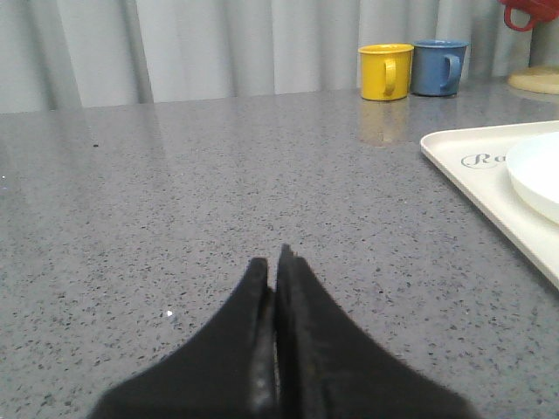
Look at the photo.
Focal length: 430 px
the depth move for the tray at (470, 154) to reach the yellow mug at (385, 61), relative to the camera, is farther
Going from the blue mug at (438, 63) to the yellow mug at (385, 61) in camera left/right, up/down and forward/back terms: 72 mm left, 1 mm up and 5 mm back.
Considering only the image's vertical axis, the way the tray at (470, 154) lies from the blue mug at (438, 63) is down.
In the frame, the yellow mug at (385, 61) relative to the tray at (470, 154) is on the left.
